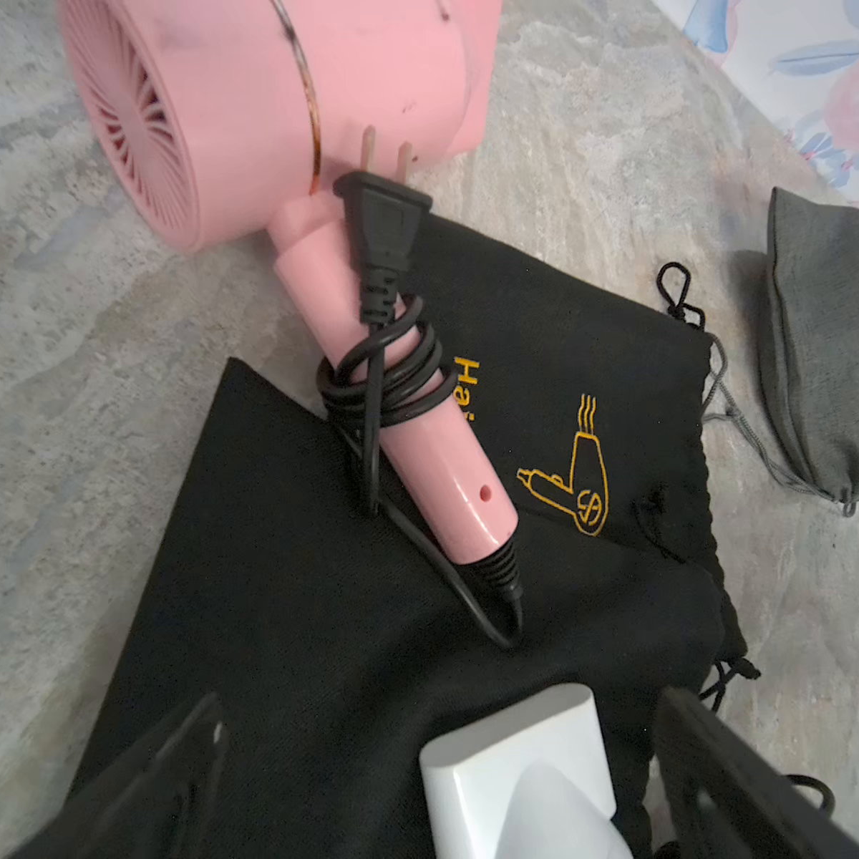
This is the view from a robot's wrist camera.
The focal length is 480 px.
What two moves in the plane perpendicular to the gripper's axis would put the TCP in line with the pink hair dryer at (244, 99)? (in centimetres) 5.0 cm to the left / 10.5 cm up
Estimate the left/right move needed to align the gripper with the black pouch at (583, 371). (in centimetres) 7.8 cm to the right
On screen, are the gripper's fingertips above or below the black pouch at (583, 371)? below
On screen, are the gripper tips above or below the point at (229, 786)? above
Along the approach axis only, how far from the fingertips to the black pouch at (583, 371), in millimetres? approximately 189 mm
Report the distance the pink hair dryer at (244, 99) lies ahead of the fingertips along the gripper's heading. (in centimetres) approximately 8.4 cm
